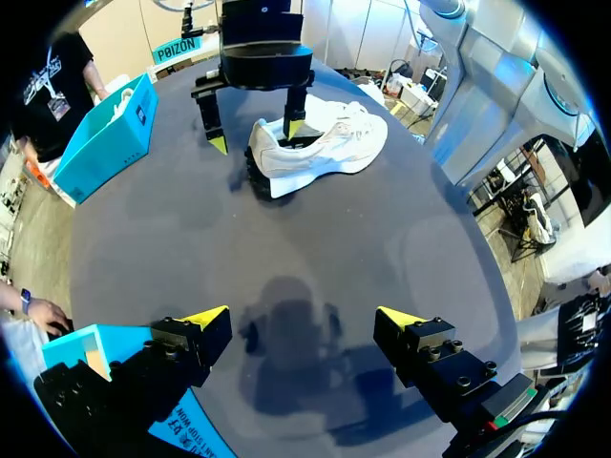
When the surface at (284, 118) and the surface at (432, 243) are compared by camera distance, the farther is the surface at (432, 243).
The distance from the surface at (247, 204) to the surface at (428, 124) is 2.403 m.
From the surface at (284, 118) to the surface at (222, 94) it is 0.400 m.
